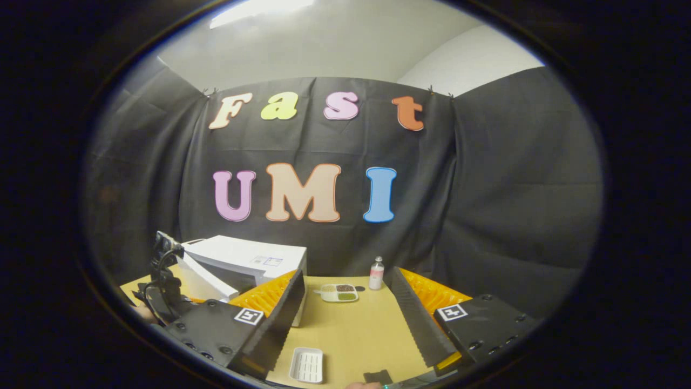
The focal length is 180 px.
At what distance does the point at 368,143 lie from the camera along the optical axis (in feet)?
2.775

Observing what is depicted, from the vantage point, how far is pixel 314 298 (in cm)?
61.8

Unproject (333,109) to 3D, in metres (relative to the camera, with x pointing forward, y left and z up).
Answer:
(0.836, 0.074, 0.552)

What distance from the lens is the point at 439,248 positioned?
88.7cm

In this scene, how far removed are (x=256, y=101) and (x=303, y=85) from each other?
0.308 meters

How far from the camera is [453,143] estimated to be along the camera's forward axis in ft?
2.805

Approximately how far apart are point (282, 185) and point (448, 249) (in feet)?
3.230

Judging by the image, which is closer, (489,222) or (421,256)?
(489,222)

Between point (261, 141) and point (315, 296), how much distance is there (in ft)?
2.935

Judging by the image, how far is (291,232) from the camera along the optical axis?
81.1 centimetres

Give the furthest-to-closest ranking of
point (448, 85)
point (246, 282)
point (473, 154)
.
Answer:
point (448, 85) > point (473, 154) > point (246, 282)

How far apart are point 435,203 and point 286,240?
2.751 feet

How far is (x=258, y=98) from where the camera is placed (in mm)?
769

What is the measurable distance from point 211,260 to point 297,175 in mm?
583

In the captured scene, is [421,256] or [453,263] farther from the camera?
[421,256]

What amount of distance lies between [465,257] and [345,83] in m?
1.335

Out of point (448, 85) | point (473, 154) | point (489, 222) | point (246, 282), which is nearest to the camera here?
point (246, 282)

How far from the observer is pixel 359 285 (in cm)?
76.2

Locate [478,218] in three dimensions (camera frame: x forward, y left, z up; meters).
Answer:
(0.662, -0.653, -0.115)

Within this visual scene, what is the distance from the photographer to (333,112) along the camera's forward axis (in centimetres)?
83.8

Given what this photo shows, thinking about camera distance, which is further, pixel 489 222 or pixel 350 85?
pixel 350 85

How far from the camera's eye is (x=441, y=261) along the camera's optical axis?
0.850m

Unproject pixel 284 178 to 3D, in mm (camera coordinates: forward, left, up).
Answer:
(800, 303, 111)
